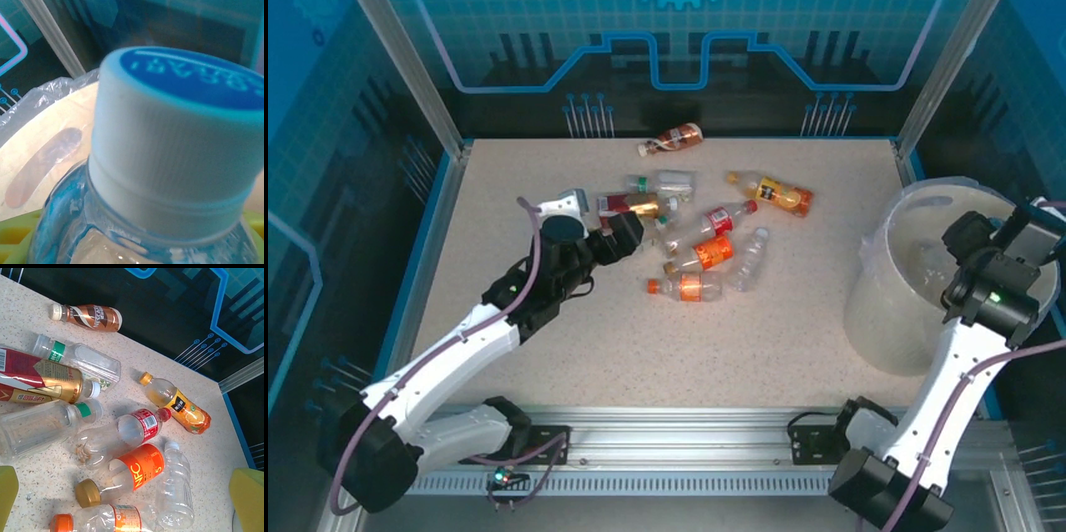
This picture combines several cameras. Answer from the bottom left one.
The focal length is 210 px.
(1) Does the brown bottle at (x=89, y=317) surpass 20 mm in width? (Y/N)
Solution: Y
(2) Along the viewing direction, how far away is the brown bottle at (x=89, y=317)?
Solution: 471 mm
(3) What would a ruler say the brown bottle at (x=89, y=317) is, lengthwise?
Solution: 165 mm
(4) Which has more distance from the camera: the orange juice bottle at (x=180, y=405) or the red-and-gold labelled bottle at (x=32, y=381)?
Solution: The orange juice bottle
